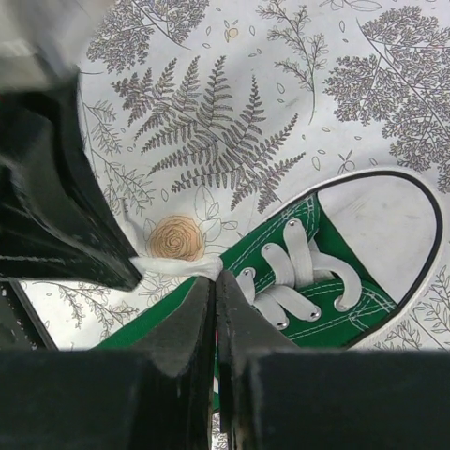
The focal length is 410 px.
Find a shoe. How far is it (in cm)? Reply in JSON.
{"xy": [332, 266], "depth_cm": 20.5}
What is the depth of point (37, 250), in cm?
18.5
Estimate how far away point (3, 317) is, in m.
0.301
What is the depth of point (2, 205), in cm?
15.0
